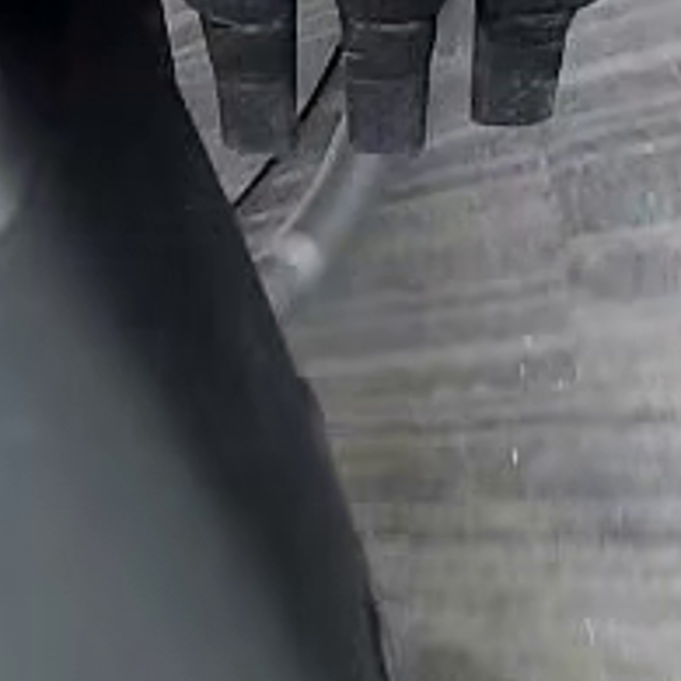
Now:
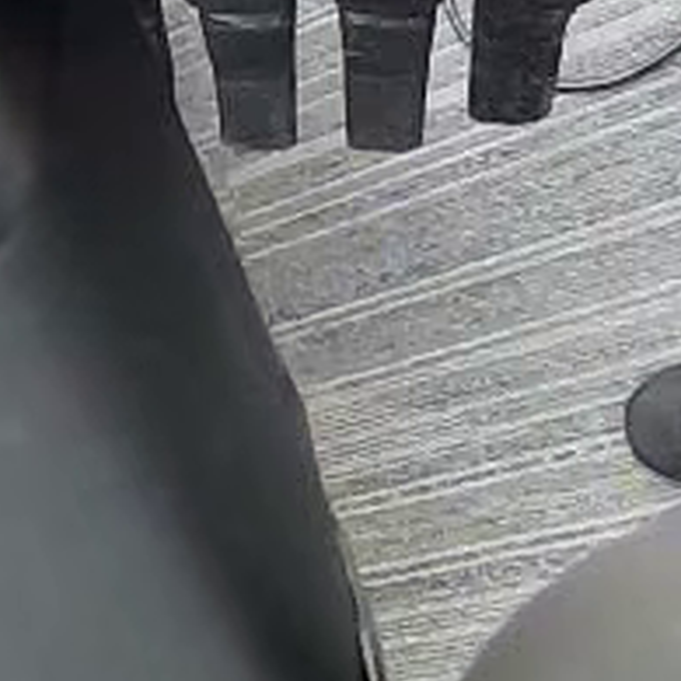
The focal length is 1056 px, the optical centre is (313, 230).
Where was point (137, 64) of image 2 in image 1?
on the gripper
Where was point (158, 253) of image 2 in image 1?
on the gripper
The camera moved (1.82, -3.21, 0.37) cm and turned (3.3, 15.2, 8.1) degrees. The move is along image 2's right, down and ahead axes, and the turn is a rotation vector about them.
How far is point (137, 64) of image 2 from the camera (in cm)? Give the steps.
In image 1: it moves with the camera, so can't triangulate
Estimated depth: about 6.2 cm
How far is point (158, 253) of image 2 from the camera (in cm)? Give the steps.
In image 1: it moves with the camera, so can't triangulate
Estimated depth: about 6.0 cm
